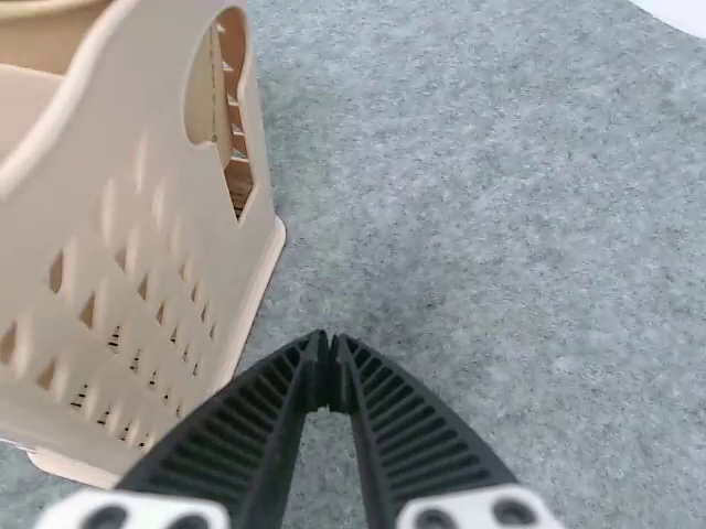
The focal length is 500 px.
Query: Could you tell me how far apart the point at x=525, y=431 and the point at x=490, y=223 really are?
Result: 11.1 cm
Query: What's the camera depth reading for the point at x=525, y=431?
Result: 21.2 cm
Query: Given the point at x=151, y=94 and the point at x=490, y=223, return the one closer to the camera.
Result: the point at x=151, y=94
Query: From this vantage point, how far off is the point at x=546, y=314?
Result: 24.2 cm
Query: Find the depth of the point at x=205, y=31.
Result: 13.7 cm
